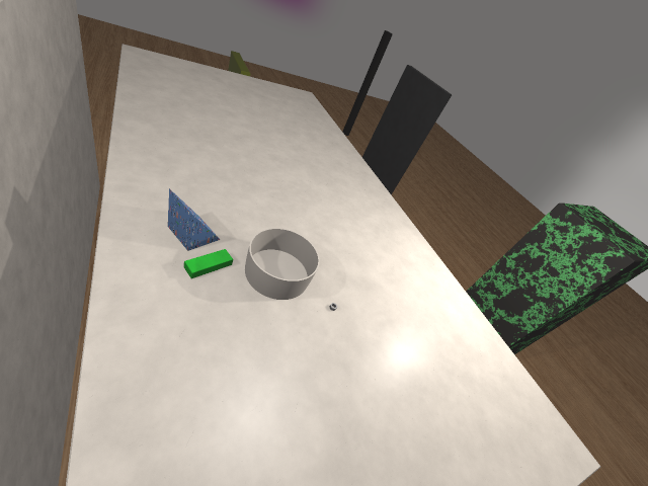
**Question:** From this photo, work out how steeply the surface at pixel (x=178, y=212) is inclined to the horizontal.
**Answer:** 90 deg

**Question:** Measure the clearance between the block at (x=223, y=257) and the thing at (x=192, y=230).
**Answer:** 40 millimetres

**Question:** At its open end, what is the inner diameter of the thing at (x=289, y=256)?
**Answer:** 156 millimetres

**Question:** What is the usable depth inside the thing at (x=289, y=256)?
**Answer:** 70 millimetres

